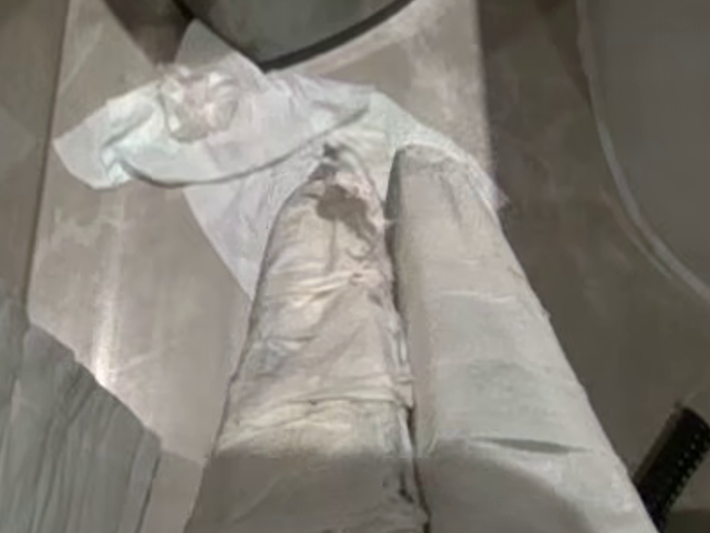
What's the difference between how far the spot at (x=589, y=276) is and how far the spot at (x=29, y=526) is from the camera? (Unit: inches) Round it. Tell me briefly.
Just about 13 inches.
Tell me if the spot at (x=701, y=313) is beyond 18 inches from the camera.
Yes
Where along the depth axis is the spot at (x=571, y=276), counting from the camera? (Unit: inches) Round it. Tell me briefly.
Estimated at 28 inches.
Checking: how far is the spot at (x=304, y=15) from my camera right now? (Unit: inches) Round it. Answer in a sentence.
The spot at (x=304, y=15) sits about 27 inches away.
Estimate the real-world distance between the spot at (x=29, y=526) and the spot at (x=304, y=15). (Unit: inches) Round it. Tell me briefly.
Best guess: 15 inches.
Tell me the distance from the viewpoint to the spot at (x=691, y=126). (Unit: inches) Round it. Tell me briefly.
25 inches.
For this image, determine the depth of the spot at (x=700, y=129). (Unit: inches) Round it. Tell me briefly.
About 24 inches from the camera.
